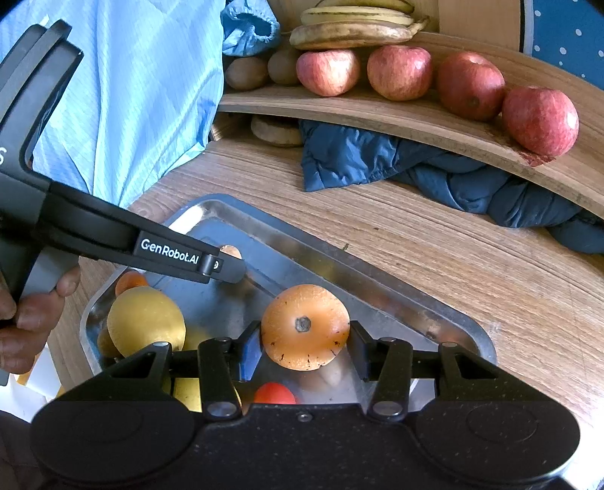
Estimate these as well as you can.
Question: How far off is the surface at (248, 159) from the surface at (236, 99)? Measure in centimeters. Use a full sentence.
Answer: The estimated distance from the surface at (248, 159) to the surface at (236, 99) is 8.5 centimetres.

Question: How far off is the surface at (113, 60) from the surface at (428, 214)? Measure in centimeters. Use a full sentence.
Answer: The estimated distance from the surface at (113, 60) to the surface at (428, 214) is 38.4 centimetres.

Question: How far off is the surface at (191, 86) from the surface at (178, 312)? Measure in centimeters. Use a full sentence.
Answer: The estimated distance from the surface at (191, 86) to the surface at (178, 312) is 27.9 centimetres.

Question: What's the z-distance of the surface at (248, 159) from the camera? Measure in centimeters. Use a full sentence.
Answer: Seen from the camera, the surface at (248, 159) lies at a depth of 33.3 centimetres.

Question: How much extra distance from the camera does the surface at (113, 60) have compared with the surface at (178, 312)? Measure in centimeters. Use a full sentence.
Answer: The camera's distance to the surface at (113, 60) is greater than its distance to the surface at (178, 312) by 2.8 centimetres.

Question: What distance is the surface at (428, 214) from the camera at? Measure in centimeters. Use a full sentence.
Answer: In camera coordinates, the surface at (428, 214) has a depth of 22.9 centimetres.

